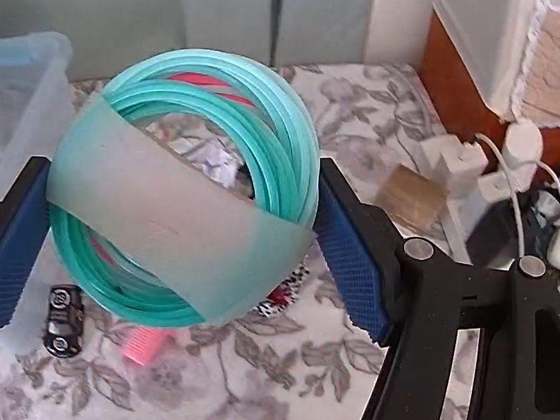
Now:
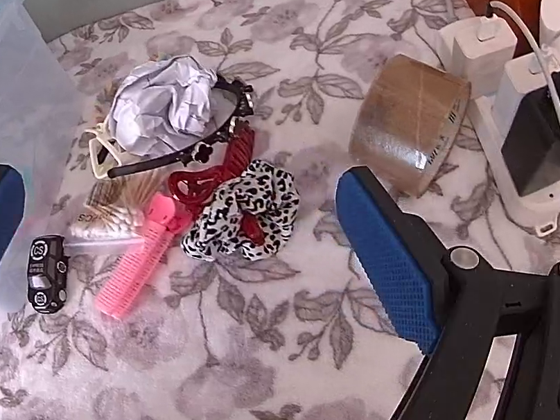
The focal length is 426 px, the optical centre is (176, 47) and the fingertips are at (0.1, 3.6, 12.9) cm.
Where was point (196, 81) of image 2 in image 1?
[225, 163]
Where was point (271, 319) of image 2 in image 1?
[282, 364]
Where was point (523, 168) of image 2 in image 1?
[482, 255]
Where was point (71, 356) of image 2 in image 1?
[92, 398]
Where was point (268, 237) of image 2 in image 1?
[280, 297]
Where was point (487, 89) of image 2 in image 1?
[458, 194]
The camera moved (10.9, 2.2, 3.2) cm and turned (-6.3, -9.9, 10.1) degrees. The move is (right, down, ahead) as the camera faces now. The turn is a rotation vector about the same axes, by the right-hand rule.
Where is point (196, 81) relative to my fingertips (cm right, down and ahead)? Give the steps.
Same point in image 1: (225, 163)
Lens distortion: small
With the camera's turn undone = (225, 163) rotated by (6.3, 9.9, -10.1) degrees = (316, 101)
Disparity in x = 316 - 196 = 120 px
Pixels from centre = 316 - 176 = 140 px
Depth = (focal length · move right - pixels from centre · move ahead) / disparity = (426 · 10.9 - 140 · 3.2) / 120 = (4643.4 - 448) / 120 = 4195.4 / 120 = 35.0 cm
Right of the camera = (x - centre x) · depth / focal length = (196 - 176) · 35.0 / 426 = 1.6 cm
Down from the camera = (y - centre y) · depth / focal length = (81 - 47) · 35.0 / 426 = 2.8 cm
From the fingertips = (right, down, depth) - fingertips = (1.6, 2.8, 35.0) - (0.1, 3.6, 12.9) = (1.5, -0.8, 22.1) cm
Is that point where the fingertips would close? no
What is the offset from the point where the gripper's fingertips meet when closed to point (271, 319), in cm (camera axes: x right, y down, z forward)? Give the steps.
Same point in image 1: (282, 364)
Lens distortion: too large to triangulate
Depth by eye ≈ 23.4 cm
Right of the camera ≈ 6.2 cm
Down from the camera ≈ 18.0 cm
From the fingertips = (right, down, depth) - fingertips = (6.2, 18.0, 23.4) - (0.1, 3.6, 12.9) = (6.1, 14.4, 10.5) cm
Is that point where the fingertips would close? no
